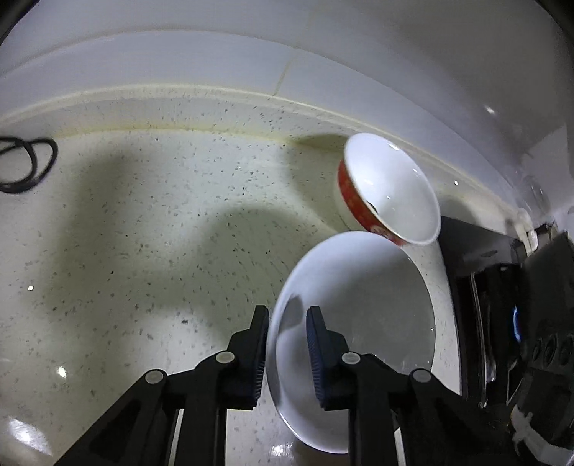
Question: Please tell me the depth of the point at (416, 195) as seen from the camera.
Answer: ~7.3 in

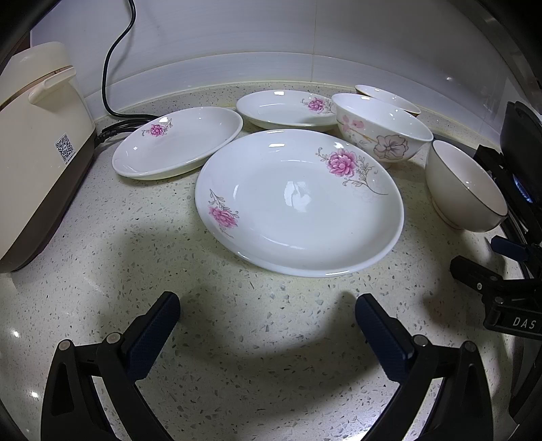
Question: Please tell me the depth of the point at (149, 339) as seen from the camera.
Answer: ~2.7 in

